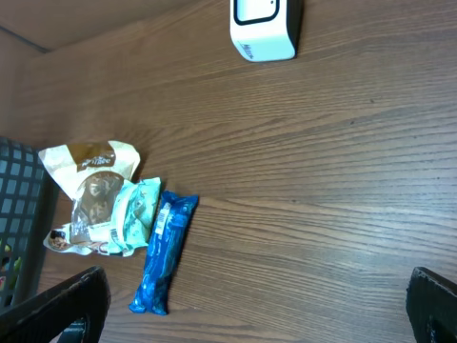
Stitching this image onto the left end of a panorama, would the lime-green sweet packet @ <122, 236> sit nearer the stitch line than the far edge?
no

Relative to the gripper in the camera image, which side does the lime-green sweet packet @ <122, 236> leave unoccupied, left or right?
right

